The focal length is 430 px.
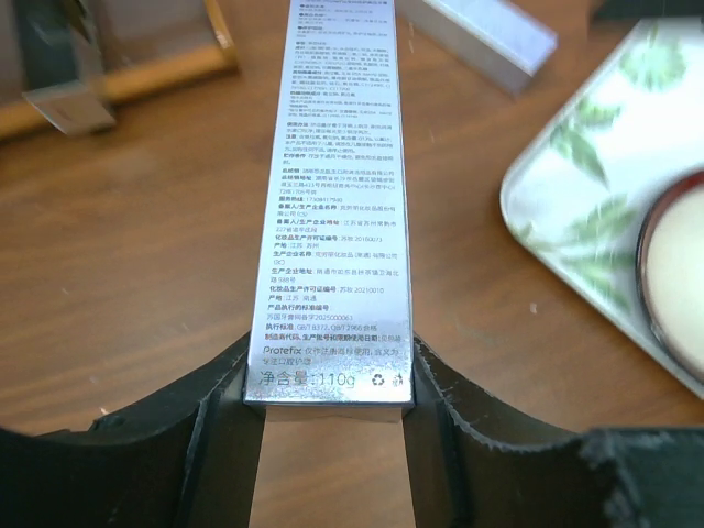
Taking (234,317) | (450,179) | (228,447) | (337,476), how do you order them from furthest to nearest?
(450,179), (234,317), (337,476), (228,447)

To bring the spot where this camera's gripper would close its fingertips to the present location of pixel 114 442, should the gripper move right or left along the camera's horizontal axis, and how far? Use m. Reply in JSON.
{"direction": "left", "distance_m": 0.024}

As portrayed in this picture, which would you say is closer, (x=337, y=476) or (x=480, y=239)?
(x=337, y=476)

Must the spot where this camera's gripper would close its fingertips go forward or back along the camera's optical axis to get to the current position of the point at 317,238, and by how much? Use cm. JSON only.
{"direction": "back", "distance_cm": 2.0}

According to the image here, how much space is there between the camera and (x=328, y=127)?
14.6 centimetres

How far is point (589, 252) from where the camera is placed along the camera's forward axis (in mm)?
365

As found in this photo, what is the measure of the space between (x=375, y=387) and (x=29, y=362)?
1.136 feet

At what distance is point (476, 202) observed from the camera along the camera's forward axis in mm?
376

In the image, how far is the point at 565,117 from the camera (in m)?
0.38

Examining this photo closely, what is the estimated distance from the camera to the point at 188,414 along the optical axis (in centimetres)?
7.8

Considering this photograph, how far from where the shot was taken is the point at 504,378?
34.3cm

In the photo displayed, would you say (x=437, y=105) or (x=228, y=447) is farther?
(x=437, y=105)

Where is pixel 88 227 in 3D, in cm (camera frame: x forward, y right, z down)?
(35.8, -22.8, -3.4)

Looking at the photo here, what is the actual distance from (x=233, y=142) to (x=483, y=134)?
22.6cm

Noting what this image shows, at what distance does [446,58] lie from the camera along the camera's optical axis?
40.9 centimetres

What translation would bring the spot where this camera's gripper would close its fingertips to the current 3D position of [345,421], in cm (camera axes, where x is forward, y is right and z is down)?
(18.3, -0.2, 9.5)

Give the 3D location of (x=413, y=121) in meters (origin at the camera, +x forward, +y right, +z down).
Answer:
(0.392, 0.049, -0.134)

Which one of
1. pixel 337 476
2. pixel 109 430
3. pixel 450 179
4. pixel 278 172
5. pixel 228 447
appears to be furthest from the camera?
pixel 450 179

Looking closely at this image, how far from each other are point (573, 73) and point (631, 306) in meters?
0.23

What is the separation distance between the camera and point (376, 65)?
0.16 m

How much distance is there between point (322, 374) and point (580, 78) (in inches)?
16.82

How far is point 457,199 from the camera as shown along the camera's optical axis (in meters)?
0.38

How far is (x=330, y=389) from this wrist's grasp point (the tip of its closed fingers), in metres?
0.04

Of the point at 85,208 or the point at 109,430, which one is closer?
the point at 109,430

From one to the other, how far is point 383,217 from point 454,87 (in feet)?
1.05

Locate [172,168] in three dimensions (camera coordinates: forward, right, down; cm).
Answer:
(37.3, -16.3, -8.6)

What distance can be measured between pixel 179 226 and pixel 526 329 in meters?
0.30
